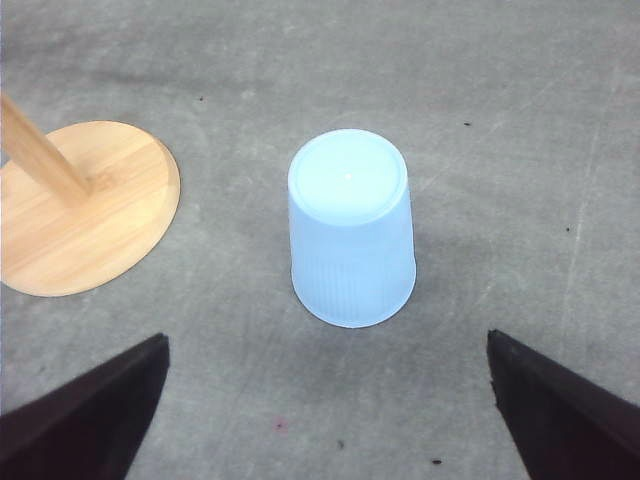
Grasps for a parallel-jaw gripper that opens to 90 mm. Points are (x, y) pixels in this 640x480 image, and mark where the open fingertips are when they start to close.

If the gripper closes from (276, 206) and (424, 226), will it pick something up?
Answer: Yes

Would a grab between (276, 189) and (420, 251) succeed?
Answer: Yes

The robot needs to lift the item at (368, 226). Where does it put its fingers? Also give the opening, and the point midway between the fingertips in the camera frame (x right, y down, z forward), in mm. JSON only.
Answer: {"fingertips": [[272, 227], [427, 218]], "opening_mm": 80, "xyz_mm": [11, -8, 235]}

